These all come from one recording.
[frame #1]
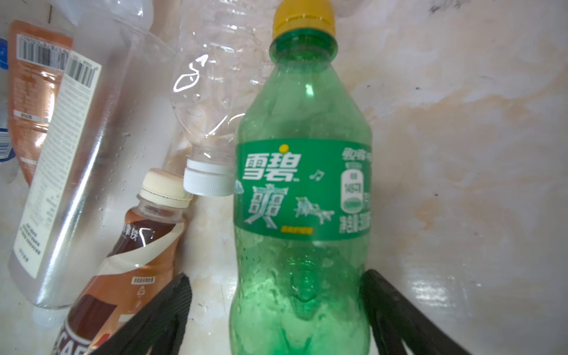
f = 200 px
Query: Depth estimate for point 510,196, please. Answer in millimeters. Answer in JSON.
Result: {"value_mm": 94}
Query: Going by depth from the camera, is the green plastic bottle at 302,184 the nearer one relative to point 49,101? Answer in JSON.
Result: {"value": true}
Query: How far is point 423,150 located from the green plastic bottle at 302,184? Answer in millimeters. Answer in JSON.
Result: {"value_mm": 81}
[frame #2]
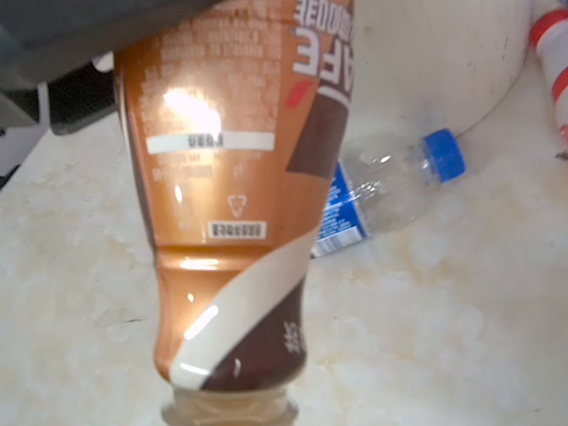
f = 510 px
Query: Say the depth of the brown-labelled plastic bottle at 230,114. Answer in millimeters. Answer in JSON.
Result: {"value_mm": 102}
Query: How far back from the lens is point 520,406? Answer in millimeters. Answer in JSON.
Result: {"value_mm": 279}
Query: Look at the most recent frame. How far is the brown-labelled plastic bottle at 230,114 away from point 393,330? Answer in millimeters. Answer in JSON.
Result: {"value_mm": 250}
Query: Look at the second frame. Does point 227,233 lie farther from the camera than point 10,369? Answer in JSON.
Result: {"value": false}
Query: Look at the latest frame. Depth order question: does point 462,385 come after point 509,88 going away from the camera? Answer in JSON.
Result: {"value": false}
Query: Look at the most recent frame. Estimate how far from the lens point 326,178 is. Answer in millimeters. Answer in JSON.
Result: {"value_mm": 116}
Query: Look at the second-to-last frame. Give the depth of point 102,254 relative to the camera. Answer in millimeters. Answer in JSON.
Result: {"value_mm": 134}
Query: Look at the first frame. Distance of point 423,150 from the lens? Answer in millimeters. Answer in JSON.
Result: {"value_mm": 106}
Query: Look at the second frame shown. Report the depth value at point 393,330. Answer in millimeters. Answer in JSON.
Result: {"value_mm": 323}
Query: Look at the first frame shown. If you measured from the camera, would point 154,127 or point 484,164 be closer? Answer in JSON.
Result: {"value": "point 484,164"}
